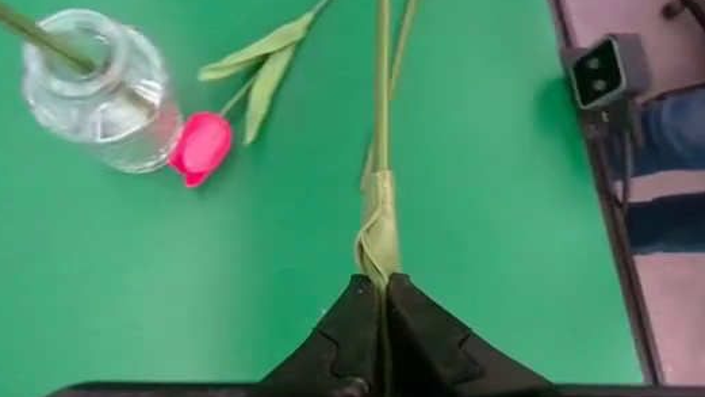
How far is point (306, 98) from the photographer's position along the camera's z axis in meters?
0.321

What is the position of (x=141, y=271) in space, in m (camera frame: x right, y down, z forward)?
(-0.136, 0.047, 0.276)

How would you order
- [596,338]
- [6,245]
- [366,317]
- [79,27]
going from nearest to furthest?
[366,317]
[79,27]
[6,245]
[596,338]

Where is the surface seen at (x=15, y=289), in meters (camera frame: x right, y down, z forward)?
(-0.209, 0.056, 0.261)

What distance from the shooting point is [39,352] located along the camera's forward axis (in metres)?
0.256

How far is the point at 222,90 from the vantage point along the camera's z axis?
0.309m

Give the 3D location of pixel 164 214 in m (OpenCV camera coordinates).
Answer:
(-0.125, 0.011, 0.286)

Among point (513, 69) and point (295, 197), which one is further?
point (513, 69)

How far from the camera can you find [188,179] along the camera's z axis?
0.875 feet

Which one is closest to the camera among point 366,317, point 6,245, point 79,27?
point 366,317

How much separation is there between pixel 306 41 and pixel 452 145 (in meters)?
0.135

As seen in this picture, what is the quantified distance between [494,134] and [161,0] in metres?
0.267

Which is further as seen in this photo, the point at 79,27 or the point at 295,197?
the point at 295,197

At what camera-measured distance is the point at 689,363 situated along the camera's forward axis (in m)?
1.194

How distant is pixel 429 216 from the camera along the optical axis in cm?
32.1

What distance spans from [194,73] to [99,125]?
0.371 feet

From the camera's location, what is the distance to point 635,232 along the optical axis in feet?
3.515

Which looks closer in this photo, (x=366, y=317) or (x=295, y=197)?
(x=366, y=317)

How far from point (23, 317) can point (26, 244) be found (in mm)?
45

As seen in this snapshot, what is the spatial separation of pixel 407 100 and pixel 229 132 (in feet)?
0.450

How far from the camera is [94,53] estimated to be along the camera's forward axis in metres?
0.202

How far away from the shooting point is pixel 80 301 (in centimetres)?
26.5

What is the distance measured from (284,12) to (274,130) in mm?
95
